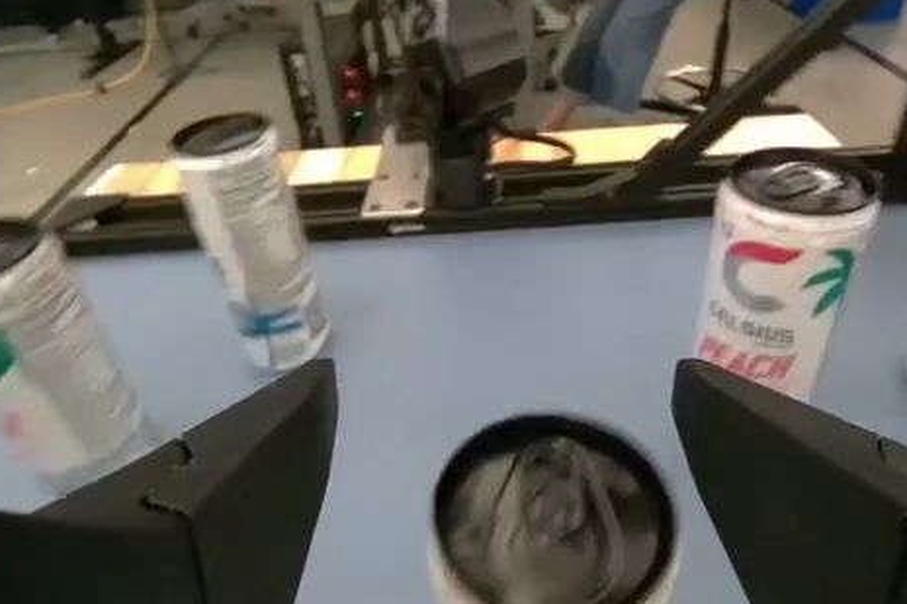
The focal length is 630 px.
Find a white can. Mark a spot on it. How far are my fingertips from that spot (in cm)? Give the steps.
Where the fingertips would meet: pixel (506, 388), depth: about 11.0 cm
White can: pixel (239, 196), depth: about 33.5 cm
Forward = object depth - fingertip depth = 33.5 - 11.0 = 22.5 cm
Right of the fingertips: about -12.0 cm
Down from the fingertips: about -6.2 cm
Straight-line distance = sqrt(forward^2 + right^2 + down^2) = sqrt(22.5^2 + (-12.0)^2 + (-6.2)^2) = 26.2 cm
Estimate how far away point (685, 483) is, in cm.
32.3
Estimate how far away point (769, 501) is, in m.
0.08
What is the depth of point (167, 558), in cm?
5.5
